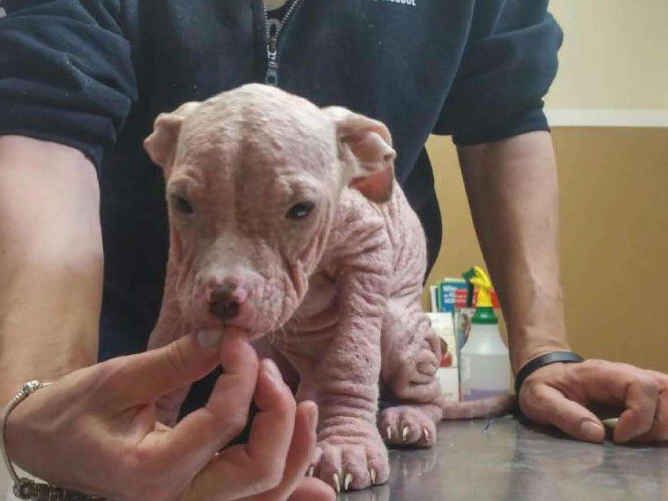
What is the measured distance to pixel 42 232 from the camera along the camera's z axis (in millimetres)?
872

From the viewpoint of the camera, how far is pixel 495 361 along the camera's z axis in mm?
2283

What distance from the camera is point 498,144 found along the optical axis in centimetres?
149

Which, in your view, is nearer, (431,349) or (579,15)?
(431,349)

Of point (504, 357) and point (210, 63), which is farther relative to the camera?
point (504, 357)

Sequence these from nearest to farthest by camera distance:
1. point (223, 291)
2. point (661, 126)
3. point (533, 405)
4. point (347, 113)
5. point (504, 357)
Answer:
point (223, 291) → point (347, 113) → point (533, 405) → point (504, 357) → point (661, 126)

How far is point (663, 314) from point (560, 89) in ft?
2.59

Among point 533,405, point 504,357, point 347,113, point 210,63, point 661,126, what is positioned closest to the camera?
point 347,113

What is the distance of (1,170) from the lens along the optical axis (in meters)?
0.91

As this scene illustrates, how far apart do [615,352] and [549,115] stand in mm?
784

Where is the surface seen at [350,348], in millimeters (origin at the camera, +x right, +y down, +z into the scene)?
(17, 103, 928)

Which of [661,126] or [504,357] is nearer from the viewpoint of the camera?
[504,357]

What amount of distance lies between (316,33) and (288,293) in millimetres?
533

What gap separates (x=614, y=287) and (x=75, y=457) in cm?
245

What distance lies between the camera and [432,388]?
3.73 feet

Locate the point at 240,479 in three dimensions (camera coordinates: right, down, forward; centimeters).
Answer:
(-7, 16, 62)

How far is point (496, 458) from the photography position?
3.62ft

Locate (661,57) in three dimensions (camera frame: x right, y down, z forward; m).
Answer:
(1.06, -0.62, 2.90)

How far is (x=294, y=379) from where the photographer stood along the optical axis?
1.06 metres

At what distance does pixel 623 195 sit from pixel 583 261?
0.25 metres

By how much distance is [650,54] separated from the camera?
2.91 metres

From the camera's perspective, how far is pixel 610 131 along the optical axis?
288cm

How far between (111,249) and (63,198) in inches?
10.3
